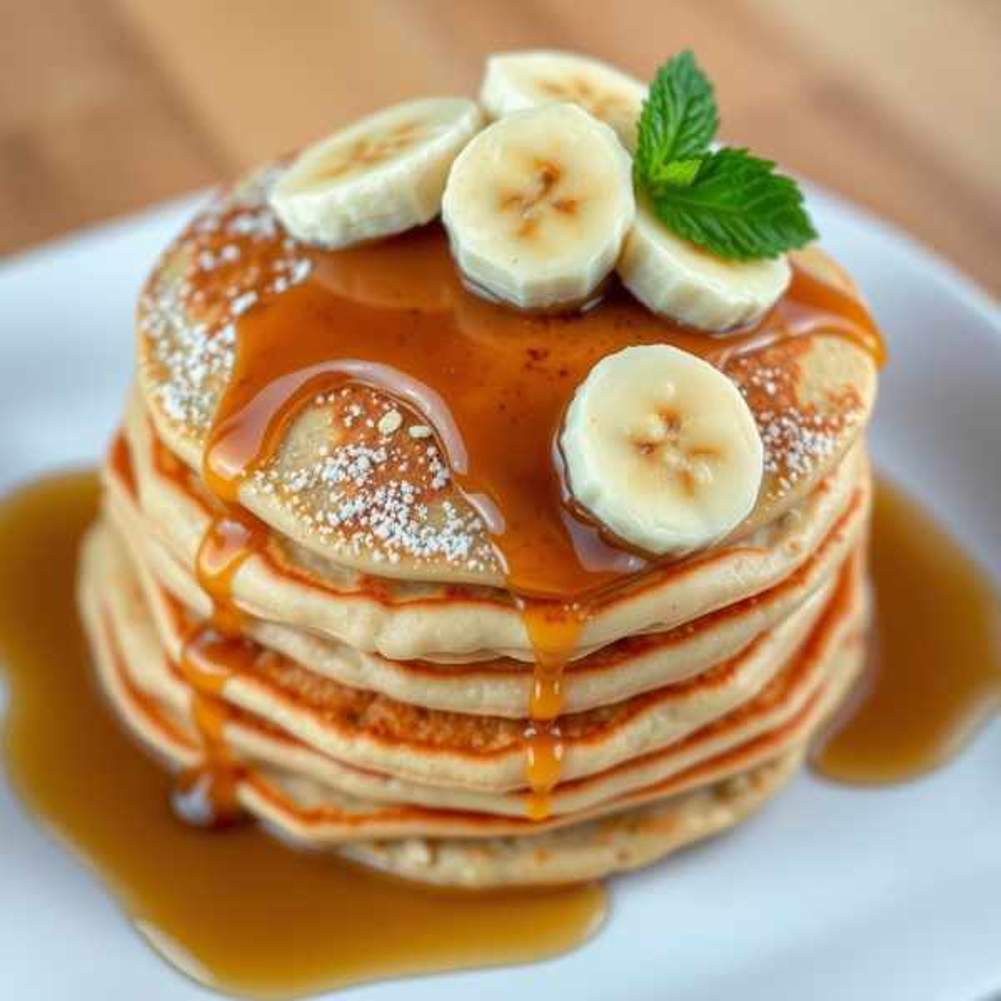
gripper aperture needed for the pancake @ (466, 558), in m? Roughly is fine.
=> ~0.12 metres.
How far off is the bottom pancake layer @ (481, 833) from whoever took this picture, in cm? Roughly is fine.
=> ~30 centimetres.
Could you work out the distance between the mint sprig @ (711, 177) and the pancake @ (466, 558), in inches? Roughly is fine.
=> ~3 inches.
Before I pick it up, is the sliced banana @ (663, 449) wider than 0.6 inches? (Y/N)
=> Y.
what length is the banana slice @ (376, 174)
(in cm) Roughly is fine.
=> ~3 centimetres.
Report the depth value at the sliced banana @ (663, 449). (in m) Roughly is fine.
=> ~0.26 metres.
